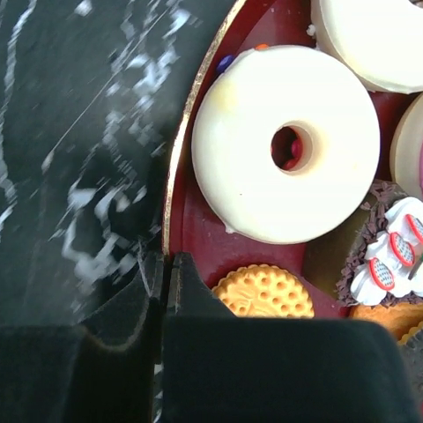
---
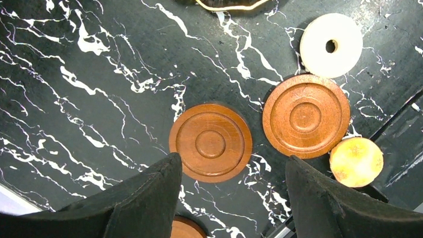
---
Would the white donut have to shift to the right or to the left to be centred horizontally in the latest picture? Left
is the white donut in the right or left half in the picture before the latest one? Right
